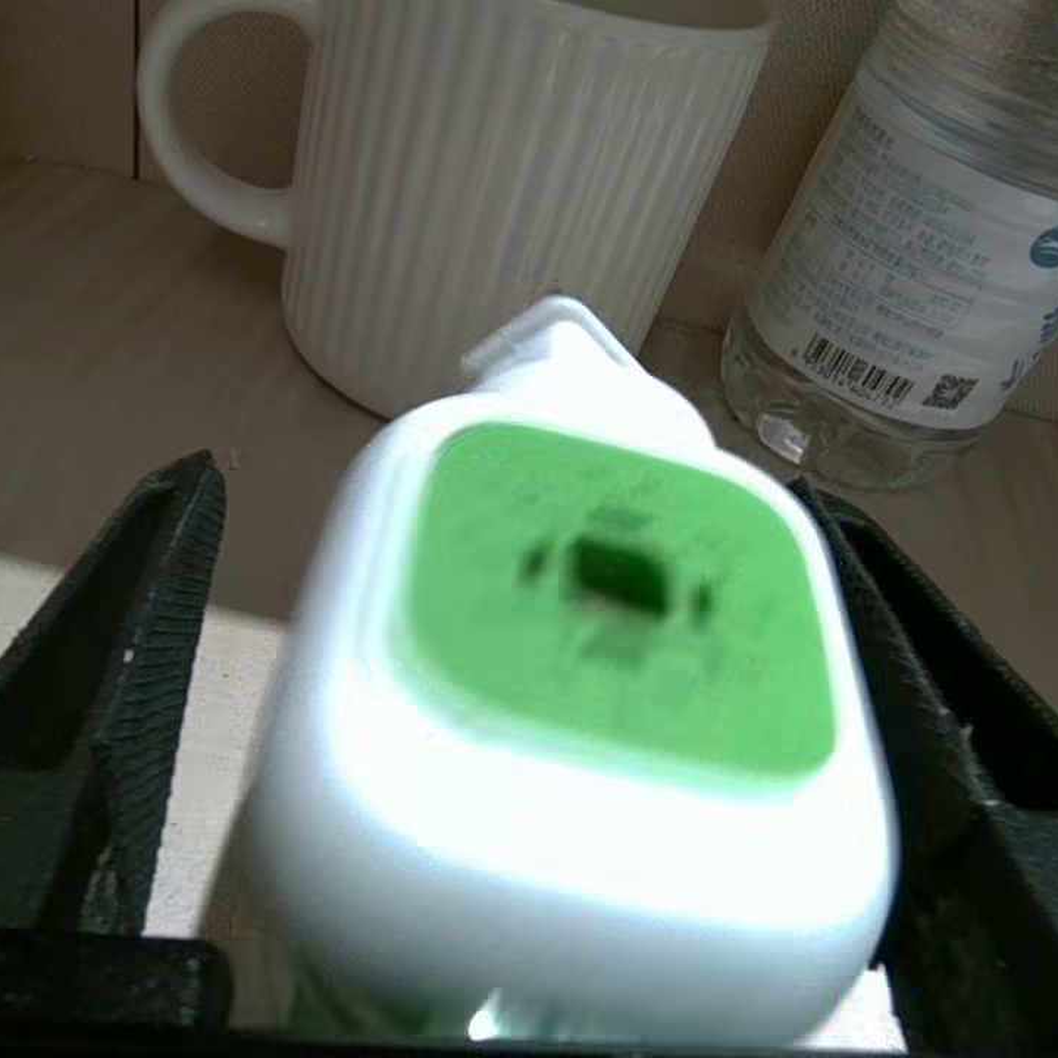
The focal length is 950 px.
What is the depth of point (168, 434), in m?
0.217
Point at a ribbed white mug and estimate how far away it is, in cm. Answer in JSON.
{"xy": [517, 122], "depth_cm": 18.8}
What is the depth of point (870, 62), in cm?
20.5
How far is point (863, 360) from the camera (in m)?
0.234
